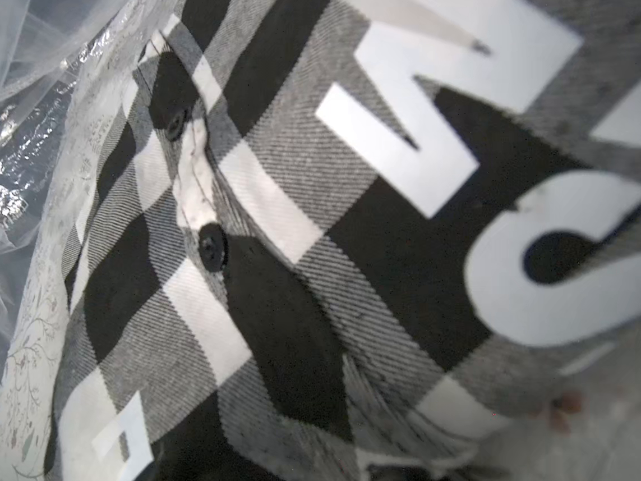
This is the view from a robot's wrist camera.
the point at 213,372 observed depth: 100 millimetres
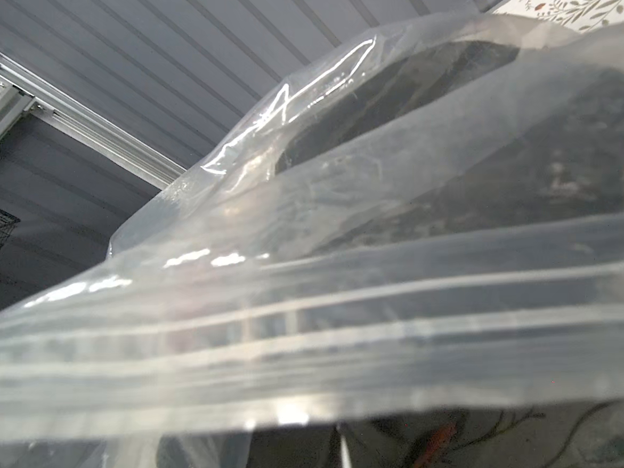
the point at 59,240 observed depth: 685 millimetres
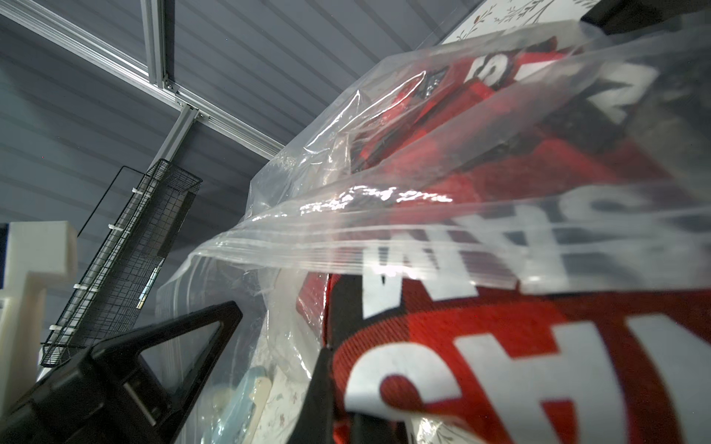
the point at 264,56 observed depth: 550 millimetres
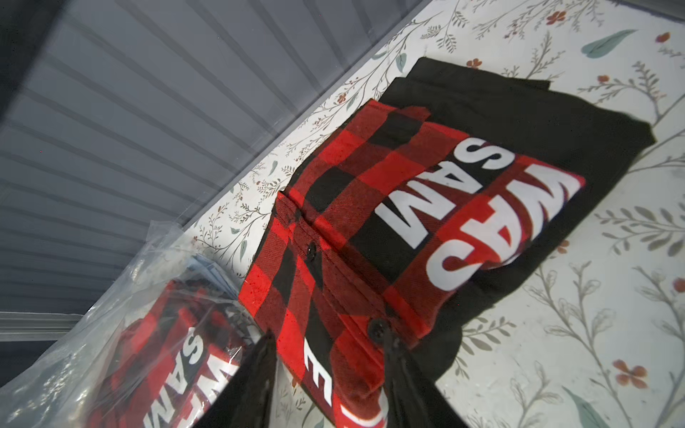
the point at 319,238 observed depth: 201 millimetres
